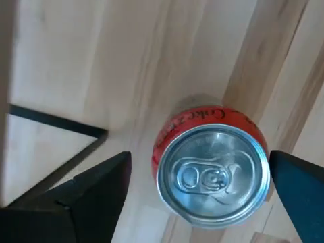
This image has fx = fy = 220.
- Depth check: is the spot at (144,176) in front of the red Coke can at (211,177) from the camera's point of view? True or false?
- false
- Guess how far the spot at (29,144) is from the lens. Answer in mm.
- 250 mm.
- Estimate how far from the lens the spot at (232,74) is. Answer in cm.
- 20.6 cm.
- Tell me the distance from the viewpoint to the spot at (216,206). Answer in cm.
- Roughly 10.0 cm from the viewpoint.
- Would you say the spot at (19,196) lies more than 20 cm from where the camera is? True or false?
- true
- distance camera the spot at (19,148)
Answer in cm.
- I'd estimate 25.3 cm.
